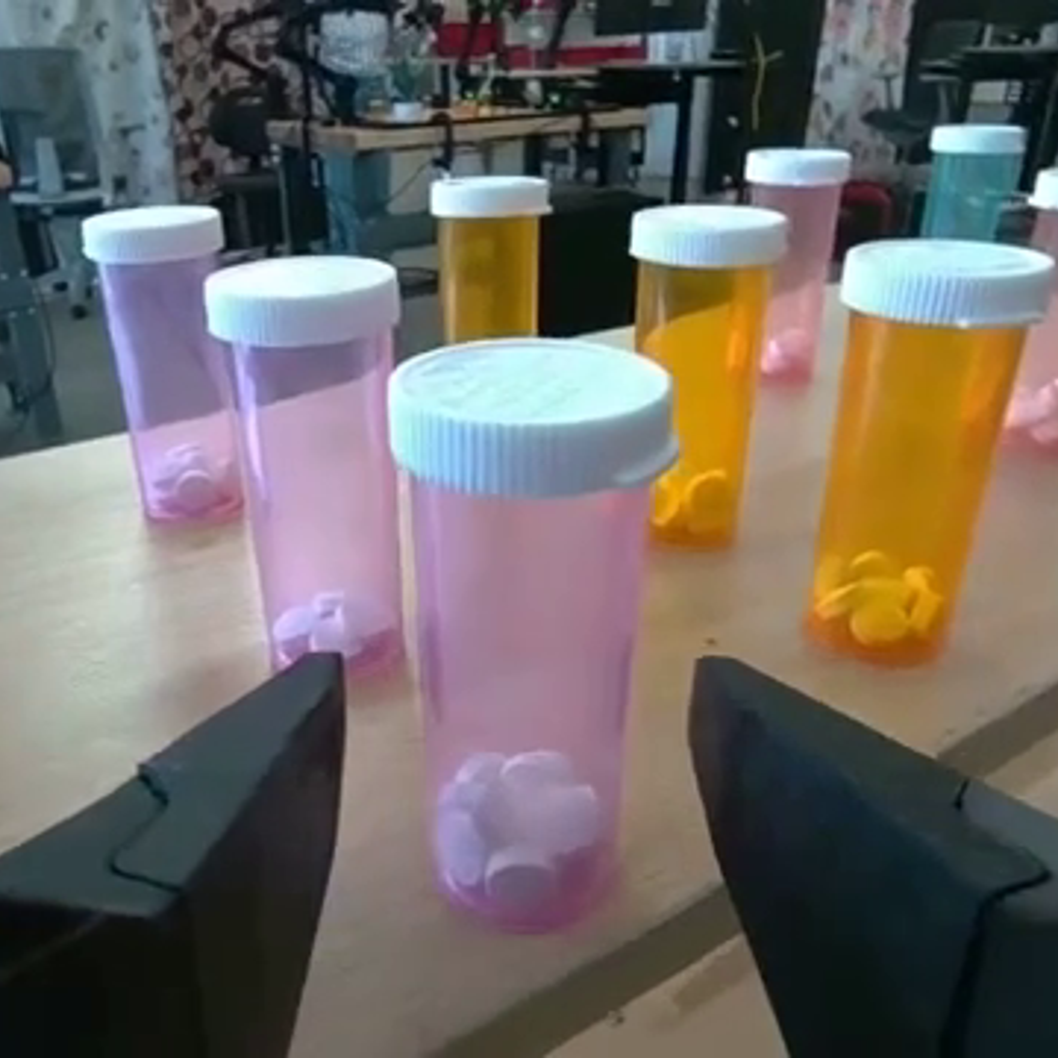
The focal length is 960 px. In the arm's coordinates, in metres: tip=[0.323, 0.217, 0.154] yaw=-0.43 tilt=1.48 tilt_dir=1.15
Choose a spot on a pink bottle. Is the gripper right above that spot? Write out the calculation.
Pink bottle: pixel (527, 630)
Where the gripper would land: (537, 703)
Gap right in the picture ≈ -0.002 m
Gap up in the picture ≈ -0.008 m, ignoring height (the point only appears above the landing spot because of the viewpoint)
Picture right, in the arm's axes = (cos(yaw), sin(yaw)) = (cos(-0.43), sin(-0.43)) = (0.909, -0.417)
Picture up, in the arm's axes = (-sin(yaw), cos(yaw)) = (0.417, 0.909)
Move = gap right * picture right + gap up * picture up = -0.002 * (0.909, -0.417) + (-0.008) * (0.417, 0.909) = (-0.005, -0.006) m
Goal = tip + move = (0.323, 0.217) + (-0.005, -0.006) = (0.318, 0.211) m
Length of the move = sqrt((-0.005)^2 + (-0.006)^2) = 0.008 m
Lined up (within 0.02 m)? 0.008 < 0.02, so yes
